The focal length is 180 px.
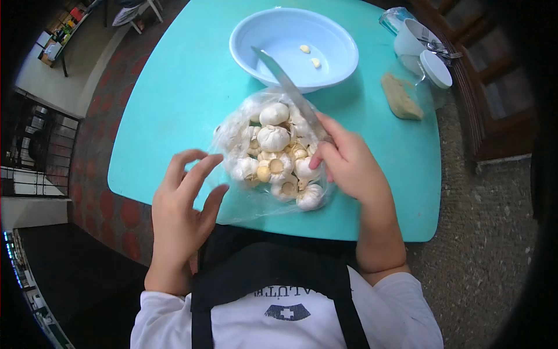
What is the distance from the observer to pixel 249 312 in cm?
17.0

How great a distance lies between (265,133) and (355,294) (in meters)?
0.27

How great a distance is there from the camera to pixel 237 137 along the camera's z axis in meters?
0.29

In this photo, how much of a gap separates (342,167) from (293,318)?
197 mm

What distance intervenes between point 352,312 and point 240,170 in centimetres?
25.7

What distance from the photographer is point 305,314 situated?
17.6 centimetres

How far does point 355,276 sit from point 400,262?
10.7 cm

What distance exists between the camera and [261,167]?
0.891 feet

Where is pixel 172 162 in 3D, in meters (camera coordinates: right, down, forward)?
(-0.112, -0.020, 0.177)

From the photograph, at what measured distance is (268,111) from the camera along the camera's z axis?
0.27m

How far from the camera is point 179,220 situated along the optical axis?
16.5 centimetres

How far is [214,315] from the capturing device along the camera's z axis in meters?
0.16

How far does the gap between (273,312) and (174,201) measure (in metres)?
0.17

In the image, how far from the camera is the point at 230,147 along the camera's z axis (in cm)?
28.3

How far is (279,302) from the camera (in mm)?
193

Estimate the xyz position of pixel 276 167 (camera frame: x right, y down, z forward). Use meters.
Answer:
(0.005, -0.019, 0.267)

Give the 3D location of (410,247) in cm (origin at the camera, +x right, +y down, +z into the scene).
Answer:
(49.5, 24.7, 46.6)
